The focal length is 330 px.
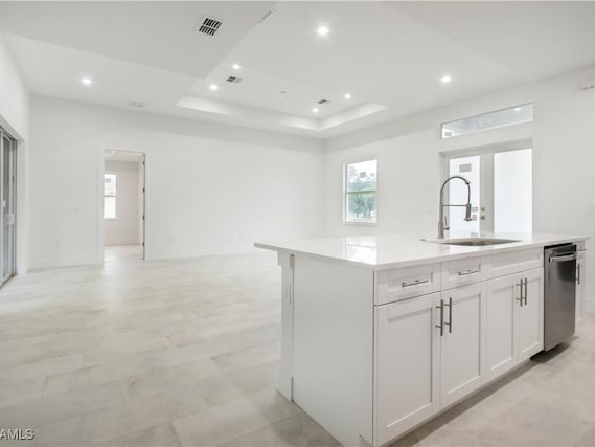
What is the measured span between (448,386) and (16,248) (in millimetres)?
6241

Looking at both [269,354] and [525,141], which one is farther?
[525,141]

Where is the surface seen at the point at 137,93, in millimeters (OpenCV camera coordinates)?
(-2681, -2172, 5522)

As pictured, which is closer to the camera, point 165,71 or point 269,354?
point 269,354

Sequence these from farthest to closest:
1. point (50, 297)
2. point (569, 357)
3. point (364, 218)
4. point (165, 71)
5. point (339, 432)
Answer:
point (364, 218)
point (165, 71)
point (50, 297)
point (569, 357)
point (339, 432)

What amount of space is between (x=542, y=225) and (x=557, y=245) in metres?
2.25

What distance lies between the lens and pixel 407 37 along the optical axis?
3.62 metres

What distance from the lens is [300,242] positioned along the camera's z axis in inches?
81.6

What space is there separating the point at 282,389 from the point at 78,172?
595 cm

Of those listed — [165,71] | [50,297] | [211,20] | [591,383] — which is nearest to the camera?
[591,383]

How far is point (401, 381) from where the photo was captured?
143cm

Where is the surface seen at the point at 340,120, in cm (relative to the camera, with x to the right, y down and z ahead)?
(95, -227, 733)

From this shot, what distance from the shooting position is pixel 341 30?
137 inches

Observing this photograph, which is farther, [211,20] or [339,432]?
[211,20]

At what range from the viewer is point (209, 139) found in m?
7.31

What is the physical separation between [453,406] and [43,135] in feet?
22.8

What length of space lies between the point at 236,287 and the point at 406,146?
4.49m

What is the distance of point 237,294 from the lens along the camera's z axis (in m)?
4.03

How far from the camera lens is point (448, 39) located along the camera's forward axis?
12.1 ft

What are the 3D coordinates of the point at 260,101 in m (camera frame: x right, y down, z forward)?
(-0.72, -2.41, 6.50)

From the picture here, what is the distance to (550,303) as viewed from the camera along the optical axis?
2363 millimetres

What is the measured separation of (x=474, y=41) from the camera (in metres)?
3.28

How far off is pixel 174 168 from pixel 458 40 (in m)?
5.59
